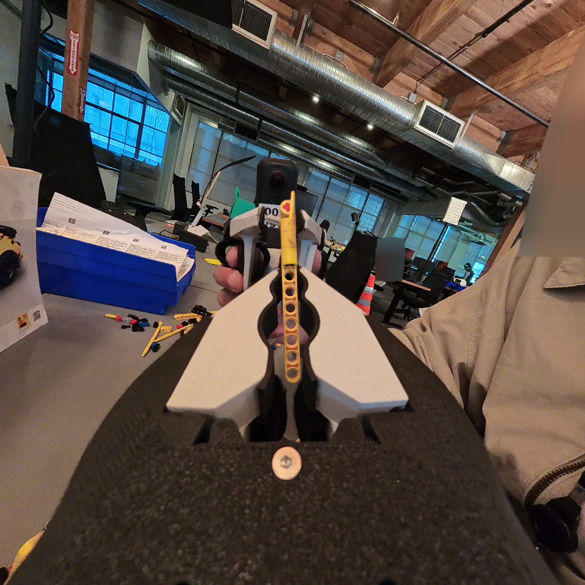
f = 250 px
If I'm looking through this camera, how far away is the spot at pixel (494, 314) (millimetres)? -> About 327 millimetres
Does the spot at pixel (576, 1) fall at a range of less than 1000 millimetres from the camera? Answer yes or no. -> No
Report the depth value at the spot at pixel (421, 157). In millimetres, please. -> About 4994 millimetres
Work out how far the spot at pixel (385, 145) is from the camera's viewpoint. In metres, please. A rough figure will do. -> About 4.90 metres
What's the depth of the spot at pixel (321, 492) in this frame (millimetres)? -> About 46 millimetres
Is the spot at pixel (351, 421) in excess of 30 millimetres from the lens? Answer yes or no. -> Yes
